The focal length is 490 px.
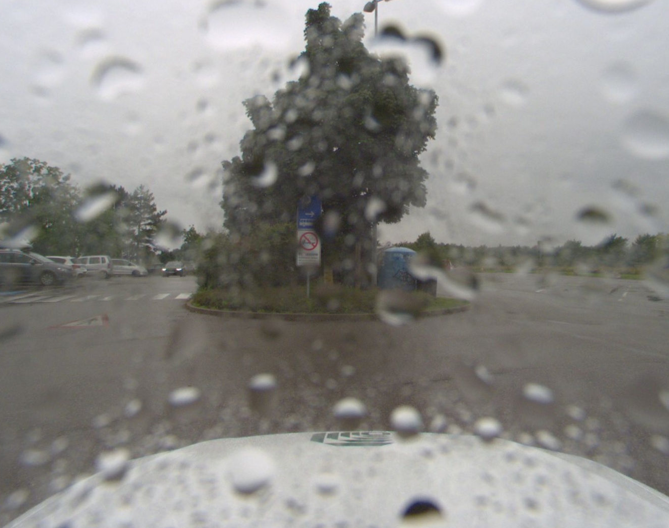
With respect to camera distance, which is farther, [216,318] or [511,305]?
[511,305]

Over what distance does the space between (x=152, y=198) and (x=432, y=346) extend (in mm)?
69147

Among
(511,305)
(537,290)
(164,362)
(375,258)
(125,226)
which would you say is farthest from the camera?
(125,226)

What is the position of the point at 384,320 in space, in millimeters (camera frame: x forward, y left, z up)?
(11098, -1145, -1253)

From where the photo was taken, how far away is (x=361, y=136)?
36.5ft

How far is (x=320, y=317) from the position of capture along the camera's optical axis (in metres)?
11.1

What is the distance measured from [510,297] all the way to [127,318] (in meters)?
13.1

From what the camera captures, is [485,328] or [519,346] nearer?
[519,346]

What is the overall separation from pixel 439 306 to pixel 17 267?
20780mm

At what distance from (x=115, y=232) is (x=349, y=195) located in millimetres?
52784

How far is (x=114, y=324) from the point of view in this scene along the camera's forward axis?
1053 cm

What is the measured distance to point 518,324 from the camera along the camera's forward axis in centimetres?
1012

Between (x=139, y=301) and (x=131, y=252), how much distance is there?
5420 cm

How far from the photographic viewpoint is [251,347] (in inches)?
306

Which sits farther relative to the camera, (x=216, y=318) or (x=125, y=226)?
(x=125, y=226)

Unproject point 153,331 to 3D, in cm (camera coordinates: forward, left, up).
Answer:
(947, 346, -127)

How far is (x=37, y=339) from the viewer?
28.8 feet

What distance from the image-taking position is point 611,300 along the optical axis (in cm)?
1714

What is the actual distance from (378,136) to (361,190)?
4.80 ft

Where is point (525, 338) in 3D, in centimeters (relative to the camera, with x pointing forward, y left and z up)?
(858, -337, -129)

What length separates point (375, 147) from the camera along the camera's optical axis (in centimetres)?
1132

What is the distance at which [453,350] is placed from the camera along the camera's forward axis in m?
7.46

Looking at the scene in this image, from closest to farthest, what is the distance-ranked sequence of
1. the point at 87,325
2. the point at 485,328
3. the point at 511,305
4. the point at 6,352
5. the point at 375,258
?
the point at 6,352 → the point at 485,328 → the point at 87,325 → the point at 511,305 → the point at 375,258
